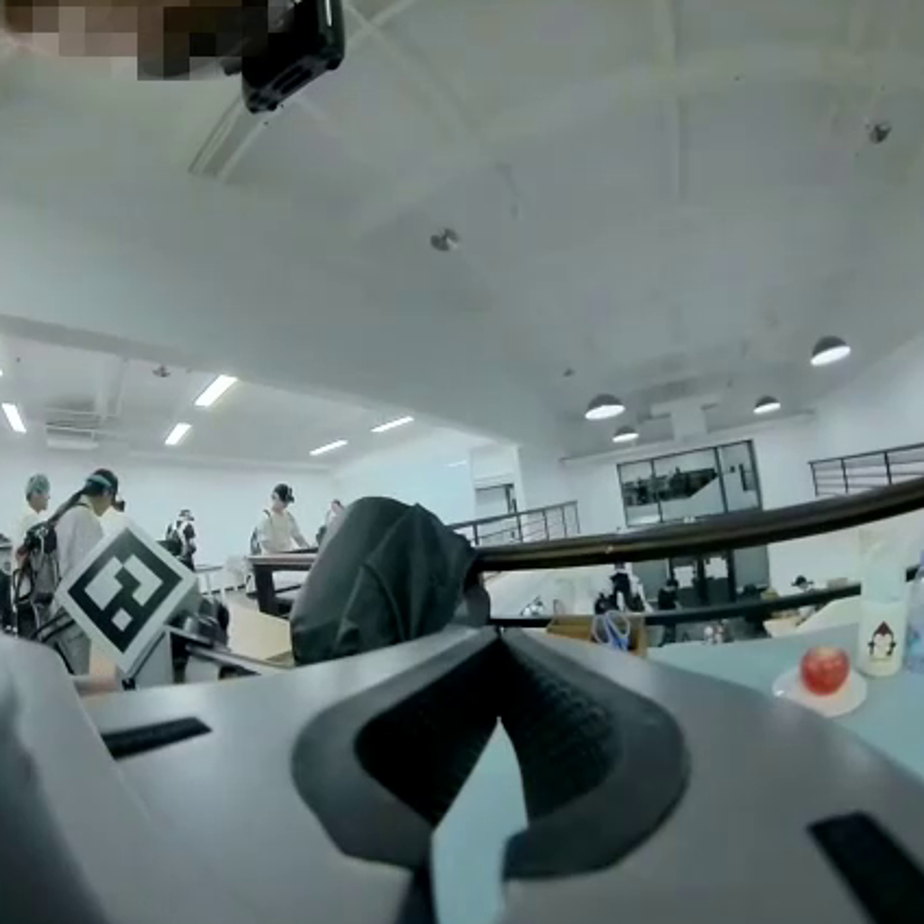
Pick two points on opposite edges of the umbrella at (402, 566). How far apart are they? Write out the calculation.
Real size ≈ 12.3 cm
Edges: (302, 589), (477, 549)
Apparent size = √((477 - 302)² + (589 - 549)²) = 180 px
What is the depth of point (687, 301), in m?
3.540
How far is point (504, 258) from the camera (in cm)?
283.7
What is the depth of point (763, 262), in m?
2.777
